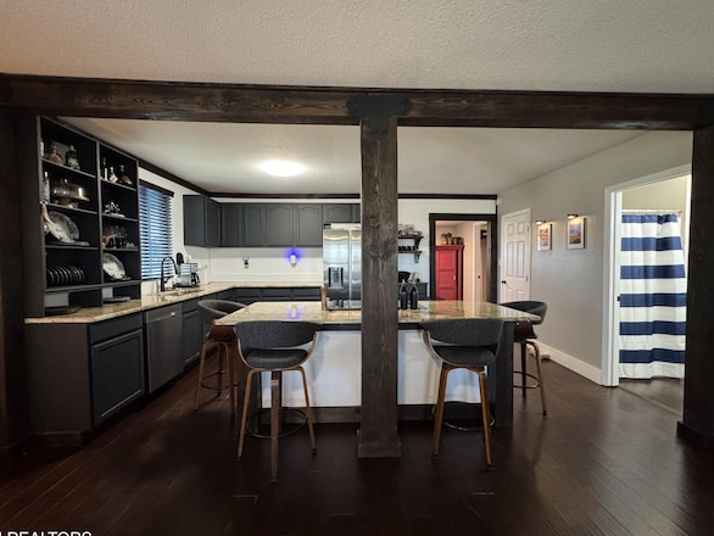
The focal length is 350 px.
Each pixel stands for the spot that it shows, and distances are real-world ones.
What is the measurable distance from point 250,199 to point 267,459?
4.44m

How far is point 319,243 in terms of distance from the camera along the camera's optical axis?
5.81m

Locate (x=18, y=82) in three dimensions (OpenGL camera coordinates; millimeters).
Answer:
(-2071, 1136, -2198)

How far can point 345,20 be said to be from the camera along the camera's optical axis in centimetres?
166

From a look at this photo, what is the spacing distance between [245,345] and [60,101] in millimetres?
1900

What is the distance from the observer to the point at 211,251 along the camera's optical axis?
594 cm

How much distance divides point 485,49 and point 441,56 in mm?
225

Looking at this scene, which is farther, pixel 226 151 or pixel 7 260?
pixel 226 151

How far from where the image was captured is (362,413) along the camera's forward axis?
2365 mm

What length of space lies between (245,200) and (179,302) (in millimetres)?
2594

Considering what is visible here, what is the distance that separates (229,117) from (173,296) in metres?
2.35

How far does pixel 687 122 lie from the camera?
2.41 m

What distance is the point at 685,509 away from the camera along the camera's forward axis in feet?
6.03

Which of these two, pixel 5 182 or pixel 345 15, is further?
pixel 5 182

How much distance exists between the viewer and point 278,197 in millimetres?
5862

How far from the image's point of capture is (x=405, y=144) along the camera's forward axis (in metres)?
3.51

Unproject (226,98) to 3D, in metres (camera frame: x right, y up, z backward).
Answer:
(-0.83, 1.07, -2.27)

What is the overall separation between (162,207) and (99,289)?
181 centimetres

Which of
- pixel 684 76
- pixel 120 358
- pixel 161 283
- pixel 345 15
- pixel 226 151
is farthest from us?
pixel 161 283

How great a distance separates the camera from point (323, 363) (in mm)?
2783

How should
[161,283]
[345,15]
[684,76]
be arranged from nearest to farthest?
[345,15] → [684,76] → [161,283]

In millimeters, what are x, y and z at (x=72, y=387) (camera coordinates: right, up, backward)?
(-1987, -841, -2474)

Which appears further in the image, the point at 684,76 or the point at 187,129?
the point at 187,129
